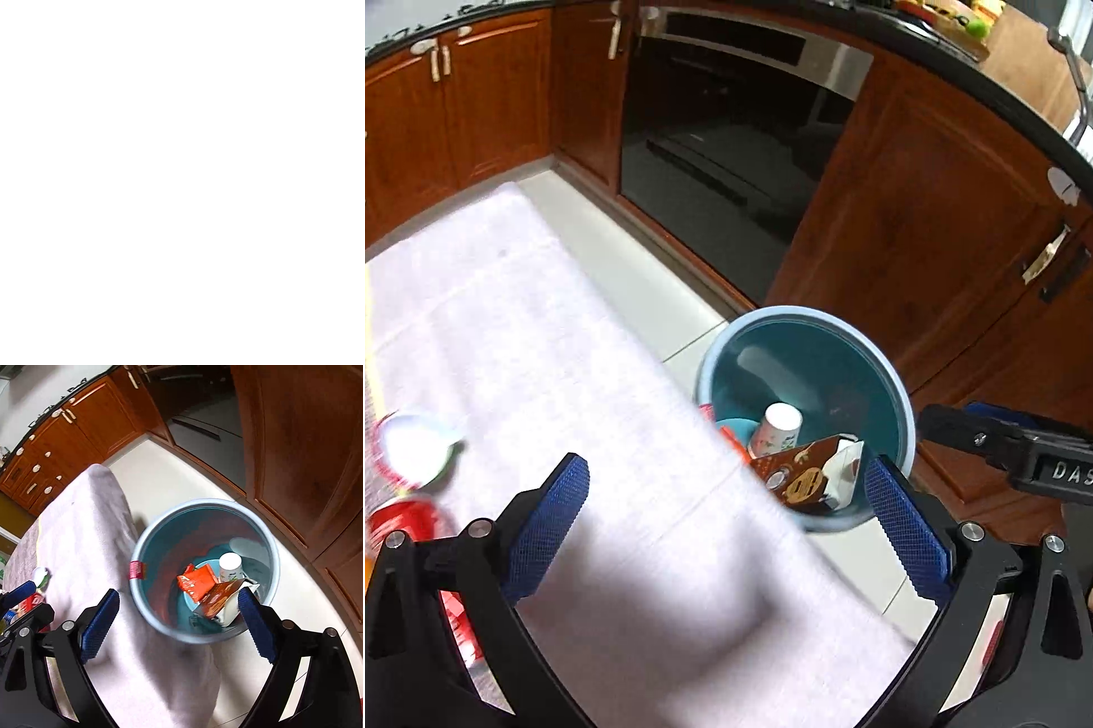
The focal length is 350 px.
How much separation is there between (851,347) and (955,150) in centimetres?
31.7

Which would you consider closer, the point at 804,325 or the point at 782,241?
the point at 804,325

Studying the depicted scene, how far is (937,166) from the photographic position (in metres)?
0.35

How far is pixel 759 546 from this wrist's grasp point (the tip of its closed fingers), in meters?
0.09

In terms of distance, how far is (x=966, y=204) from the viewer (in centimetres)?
35.5

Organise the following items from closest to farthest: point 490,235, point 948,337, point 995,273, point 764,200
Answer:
point 490,235, point 995,273, point 948,337, point 764,200

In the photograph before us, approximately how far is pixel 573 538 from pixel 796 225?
59.5cm

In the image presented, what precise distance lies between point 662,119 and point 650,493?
0.79 meters

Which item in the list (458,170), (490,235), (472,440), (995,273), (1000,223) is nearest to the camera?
(472,440)

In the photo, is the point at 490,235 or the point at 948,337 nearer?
the point at 490,235

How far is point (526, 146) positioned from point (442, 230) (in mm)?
1088

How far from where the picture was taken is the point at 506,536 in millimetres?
61

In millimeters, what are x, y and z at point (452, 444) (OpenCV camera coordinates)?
(-173, 50, 159)

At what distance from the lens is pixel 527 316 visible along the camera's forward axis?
0.740 feet

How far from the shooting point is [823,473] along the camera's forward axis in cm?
36.1

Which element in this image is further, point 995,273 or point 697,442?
point 995,273

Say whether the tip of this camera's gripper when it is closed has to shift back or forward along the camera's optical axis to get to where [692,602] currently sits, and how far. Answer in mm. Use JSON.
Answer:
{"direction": "forward", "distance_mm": 26}

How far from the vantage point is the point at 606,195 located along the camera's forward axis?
0.97 metres

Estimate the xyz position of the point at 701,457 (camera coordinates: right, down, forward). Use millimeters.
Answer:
(-17, 57, 204)

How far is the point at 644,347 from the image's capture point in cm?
23.9

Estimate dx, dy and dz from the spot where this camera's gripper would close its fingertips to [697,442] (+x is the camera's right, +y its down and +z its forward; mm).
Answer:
(-18, 14, 78)

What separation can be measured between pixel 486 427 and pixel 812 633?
240mm

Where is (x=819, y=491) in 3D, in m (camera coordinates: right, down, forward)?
(0.097, 0.136, 0.342)

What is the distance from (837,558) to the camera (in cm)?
63.2

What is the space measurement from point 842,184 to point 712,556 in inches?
20.97

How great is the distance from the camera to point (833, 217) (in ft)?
1.72

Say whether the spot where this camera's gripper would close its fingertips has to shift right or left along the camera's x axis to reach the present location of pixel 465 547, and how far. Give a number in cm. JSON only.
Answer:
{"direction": "left", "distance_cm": 5.7}
